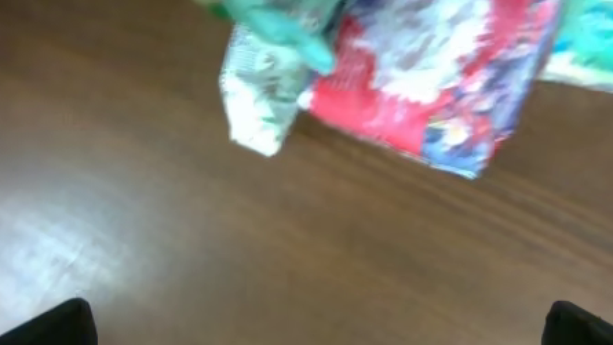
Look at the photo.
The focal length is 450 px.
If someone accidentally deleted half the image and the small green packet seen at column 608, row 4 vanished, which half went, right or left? Right
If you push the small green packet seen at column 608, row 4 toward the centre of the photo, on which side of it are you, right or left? Right
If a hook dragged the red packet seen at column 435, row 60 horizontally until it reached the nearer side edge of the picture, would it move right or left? Right
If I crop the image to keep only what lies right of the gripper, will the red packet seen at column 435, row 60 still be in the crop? Yes
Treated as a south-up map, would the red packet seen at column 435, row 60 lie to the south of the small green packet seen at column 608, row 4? No
